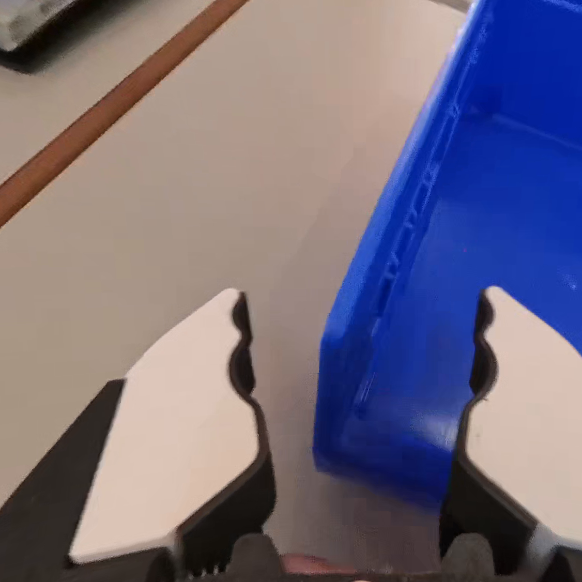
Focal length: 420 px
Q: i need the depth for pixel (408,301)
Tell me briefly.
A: Roughly 8.4 inches.
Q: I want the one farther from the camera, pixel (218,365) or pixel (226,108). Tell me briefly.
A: pixel (226,108)
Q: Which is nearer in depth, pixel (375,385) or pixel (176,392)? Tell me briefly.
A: Pixel (176,392), by the look of it.
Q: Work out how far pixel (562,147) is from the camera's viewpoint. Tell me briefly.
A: Pixel (562,147) sits about 11.1 inches away.
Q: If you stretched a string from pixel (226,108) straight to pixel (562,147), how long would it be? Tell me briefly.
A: 9.4 inches
